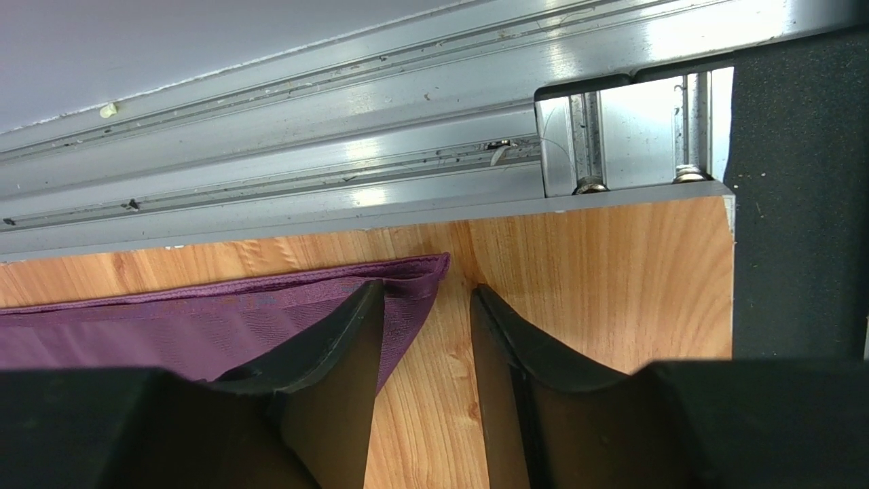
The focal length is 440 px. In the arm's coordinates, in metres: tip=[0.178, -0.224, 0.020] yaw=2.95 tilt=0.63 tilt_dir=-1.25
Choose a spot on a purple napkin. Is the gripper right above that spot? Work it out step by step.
Purple napkin: pixel (191, 330)
Spot straight below the gripper: (431, 288)
Error right in the image ≈ -0.122 m
Error up in the image ≈ -0.040 m
Image right, in the arm's axes = (cos(yaw), sin(yaw)) = (cos(2.95), sin(2.95)) = (-0.982, 0.190)
Image up, in the arm's axes = (-sin(yaw), cos(yaw)) = (-0.190, -0.982)
Move = error right * image right + error up * image up = -0.122 * (-0.982, 0.190) + (-0.040) * (-0.190, -0.982) = (0.127, 0.016) m
Target = tip + move = (0.178, -0.224) + (0.127, 0.016) = (0.305, -0.208) m
Length of the move = sqrt(0.127^2 + 0.016^2) = 0.128 m
Lined up (within 0.02 m)? 0.128 >= 0.02, so no
